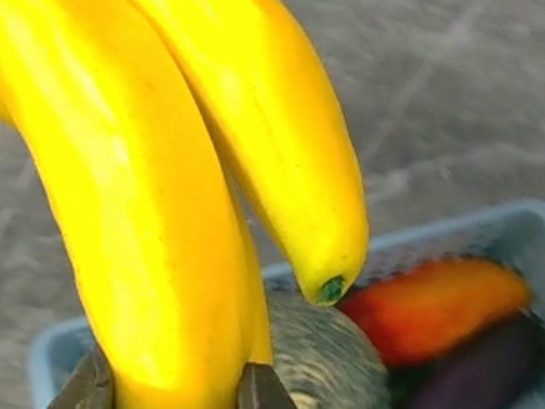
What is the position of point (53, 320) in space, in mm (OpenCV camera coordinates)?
(-140, 74, 491)

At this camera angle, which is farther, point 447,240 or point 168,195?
point 447,240

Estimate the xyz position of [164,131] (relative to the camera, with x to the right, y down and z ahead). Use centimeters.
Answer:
(-1.9, -1.2, 13.9)

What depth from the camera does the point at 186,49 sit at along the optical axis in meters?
0.157

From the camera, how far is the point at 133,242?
0.427 feet

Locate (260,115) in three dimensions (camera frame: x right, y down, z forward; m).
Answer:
(-0.003, -0.016, 0.151)

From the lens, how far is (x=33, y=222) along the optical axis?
0.513m

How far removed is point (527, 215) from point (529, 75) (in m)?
0.156

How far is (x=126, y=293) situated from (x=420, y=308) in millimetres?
341

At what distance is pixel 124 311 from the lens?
128mm

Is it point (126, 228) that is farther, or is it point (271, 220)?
point (271, 220)

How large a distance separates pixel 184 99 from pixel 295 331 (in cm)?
24.9

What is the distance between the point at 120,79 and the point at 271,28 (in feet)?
0.114

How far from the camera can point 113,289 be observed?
0.424 feet

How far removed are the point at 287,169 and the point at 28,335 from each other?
38.5cm

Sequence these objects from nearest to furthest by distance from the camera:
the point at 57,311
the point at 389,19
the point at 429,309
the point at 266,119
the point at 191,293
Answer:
1. the point at 191,293
2. the point at 266,119
3. the point at 429,309
4. the point at 57,311
5. the point at 389,19

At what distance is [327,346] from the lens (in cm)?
38.1

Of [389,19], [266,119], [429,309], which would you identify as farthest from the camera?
[389,19]

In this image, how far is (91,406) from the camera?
0.363ft

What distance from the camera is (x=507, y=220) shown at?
1.467 feet

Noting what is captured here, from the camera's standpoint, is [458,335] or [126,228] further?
[458,335]

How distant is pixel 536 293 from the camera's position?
462 mm
